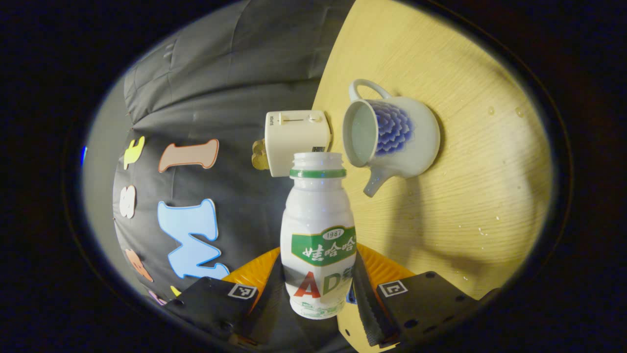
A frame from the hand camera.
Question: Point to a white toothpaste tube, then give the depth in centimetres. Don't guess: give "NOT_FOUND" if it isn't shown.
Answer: NOT_FOUND

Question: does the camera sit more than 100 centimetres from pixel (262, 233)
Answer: no

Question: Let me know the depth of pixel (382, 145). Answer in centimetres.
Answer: 9.8 centimetres

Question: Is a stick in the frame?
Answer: no

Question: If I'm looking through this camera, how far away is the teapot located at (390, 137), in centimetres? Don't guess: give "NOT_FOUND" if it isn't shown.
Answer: 9.5 centimetres

